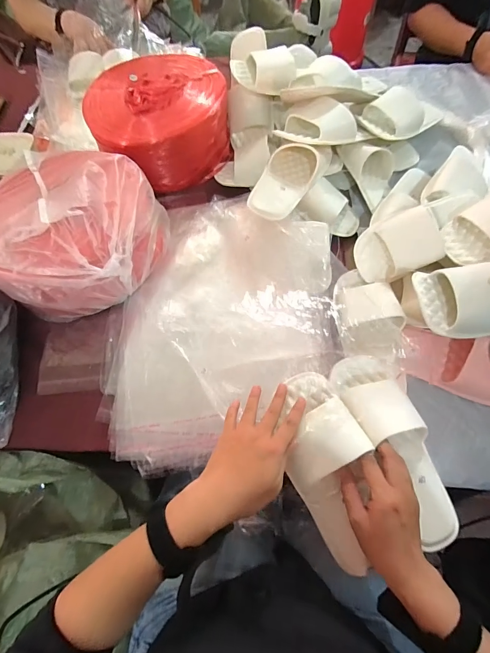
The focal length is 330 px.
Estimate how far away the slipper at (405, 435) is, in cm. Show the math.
Edge pixels: (348, 356), (452, 542)
Real span parallel to the image plane ≈ 26.9 cm
Apparent span = √((452 - 348)² + (542 - 356)²) = 213 px
Distance = focal length × real span / apparent span = 330 × 26.9 / 213 = 41.7 cm
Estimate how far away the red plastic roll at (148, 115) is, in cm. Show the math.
Edge pixels: (82, 114), (227, 114)
Real span parallel to the image plane ≈ 29.8 cm
Apparent span = 227 - 82 = 145 px
Distance = focal length × real span / apparent span = 330 × 29.8 / 145 = 67.8 cm
